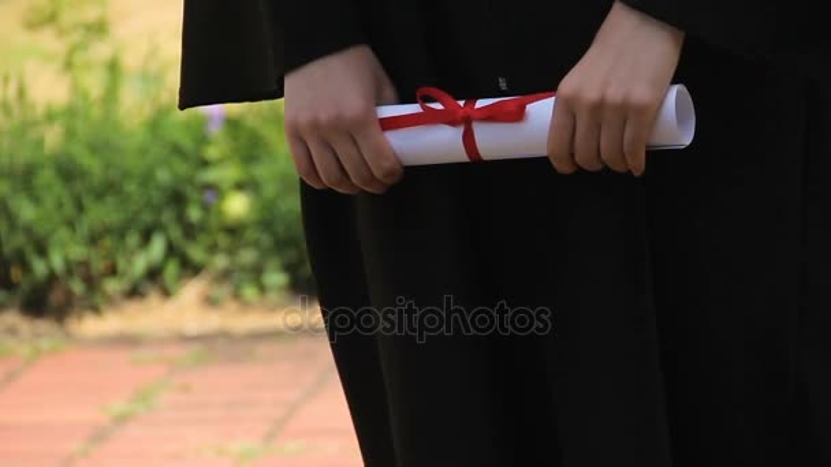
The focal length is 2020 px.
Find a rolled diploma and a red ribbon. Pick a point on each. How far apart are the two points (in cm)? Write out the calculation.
Rolled diploma: at (525, 131), depth ≈ 140.2 cm
Red ribbon: at (462, 115), depth ≈ 142.7 cm
Gap in the image plane ≈ 4.5 cm
Depth gap = 142.7 - 140.2 = 2.5 cm
Straight-line distance = √(gap in the image plane² + depth gap²) = √(4.5² + 2.5²) = 5.1 cm
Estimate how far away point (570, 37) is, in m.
1.435
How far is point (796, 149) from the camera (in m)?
1.420
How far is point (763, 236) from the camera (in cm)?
143.7
